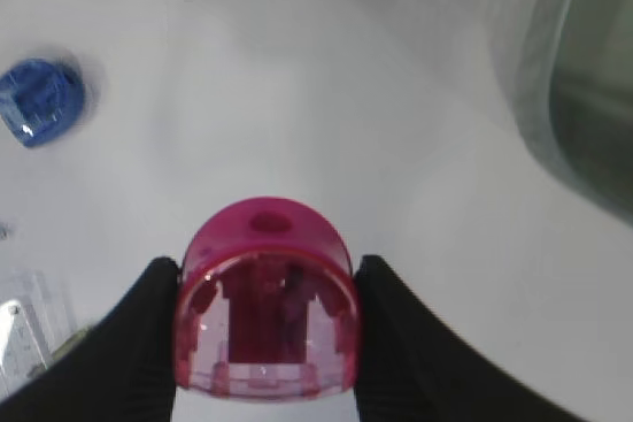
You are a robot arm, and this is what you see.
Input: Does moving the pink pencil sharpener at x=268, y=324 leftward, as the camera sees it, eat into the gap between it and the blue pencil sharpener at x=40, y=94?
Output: yes
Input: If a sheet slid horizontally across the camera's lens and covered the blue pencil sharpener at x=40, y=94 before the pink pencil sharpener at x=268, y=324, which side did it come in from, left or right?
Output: left
